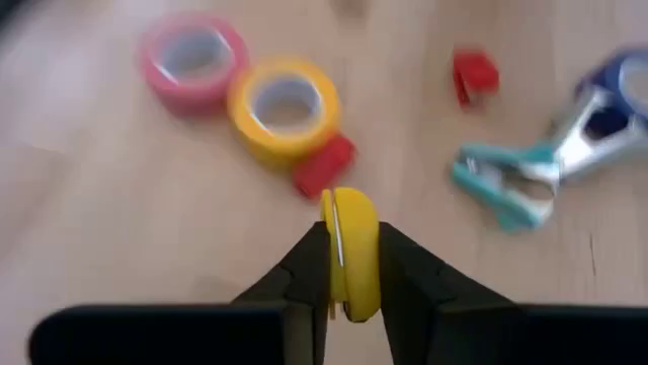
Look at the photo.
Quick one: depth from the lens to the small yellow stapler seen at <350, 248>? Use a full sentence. From the lens, the small yellow stapler seen at <350, 248> is about 3.8 inches away.
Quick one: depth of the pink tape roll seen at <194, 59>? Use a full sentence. From the lens, the pink tape roll seen at <194, 59> is about 8.2 inches away.
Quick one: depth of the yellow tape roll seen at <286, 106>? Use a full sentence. From the lens, the yellow tape roll seen at <286, 106> is about 8.3 inches away.
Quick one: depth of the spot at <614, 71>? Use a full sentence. From the lens, the spot at <614, 71> is about 8.1 inches away.
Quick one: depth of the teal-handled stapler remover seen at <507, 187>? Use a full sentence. From the lens, the teal-handled stapler remover seen at <507, 187> is about 7.2 inches away.
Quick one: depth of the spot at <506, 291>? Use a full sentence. From the lens, the spot at <506, 291> is about 6.9 inches away.
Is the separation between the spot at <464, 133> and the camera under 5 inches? Nope
